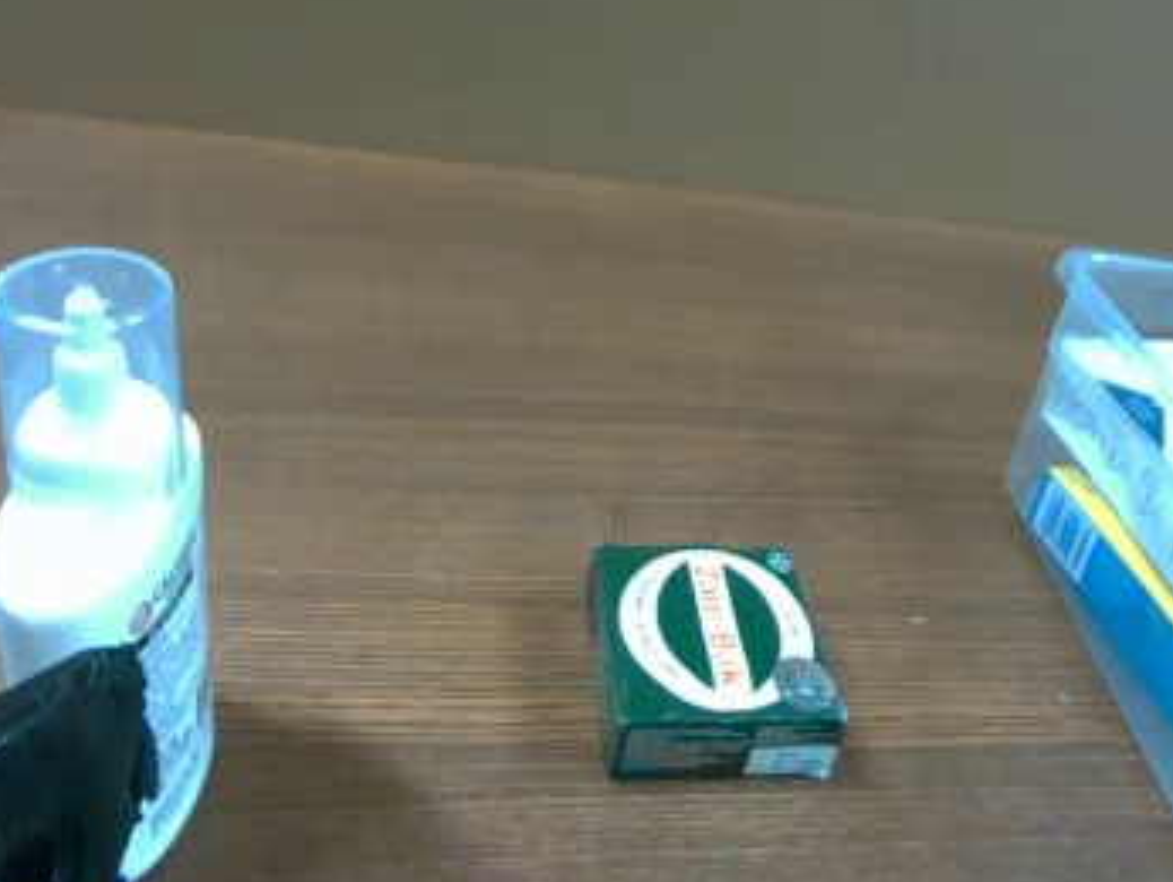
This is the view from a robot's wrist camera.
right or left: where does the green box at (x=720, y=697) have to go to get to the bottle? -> left
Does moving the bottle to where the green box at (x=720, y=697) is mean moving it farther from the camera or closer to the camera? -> farther
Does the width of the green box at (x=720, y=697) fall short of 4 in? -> yes
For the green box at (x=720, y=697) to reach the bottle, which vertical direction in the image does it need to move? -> up
